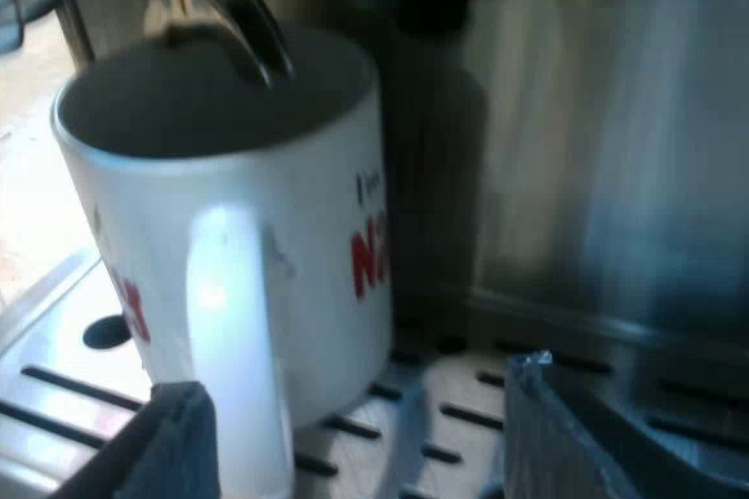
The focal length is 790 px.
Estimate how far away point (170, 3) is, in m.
0.188
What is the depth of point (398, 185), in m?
0.252
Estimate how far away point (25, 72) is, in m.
0.580
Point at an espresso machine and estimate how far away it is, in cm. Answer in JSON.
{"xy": [564, 66], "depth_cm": 20.2}
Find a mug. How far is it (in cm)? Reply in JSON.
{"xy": [231, 195], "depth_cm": 17.6}
